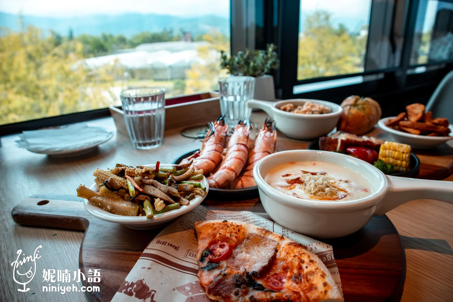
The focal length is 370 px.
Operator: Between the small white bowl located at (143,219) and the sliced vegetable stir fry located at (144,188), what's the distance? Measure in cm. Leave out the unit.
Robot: 4.7
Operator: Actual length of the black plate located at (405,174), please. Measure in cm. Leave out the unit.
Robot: 17.0
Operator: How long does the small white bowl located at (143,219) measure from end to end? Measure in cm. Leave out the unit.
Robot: 12.1
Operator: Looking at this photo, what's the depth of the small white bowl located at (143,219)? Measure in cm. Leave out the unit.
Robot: 39.8
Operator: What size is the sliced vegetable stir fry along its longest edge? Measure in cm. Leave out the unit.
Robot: 14.8
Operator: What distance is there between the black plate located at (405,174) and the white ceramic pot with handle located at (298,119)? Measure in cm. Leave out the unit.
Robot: 21.3
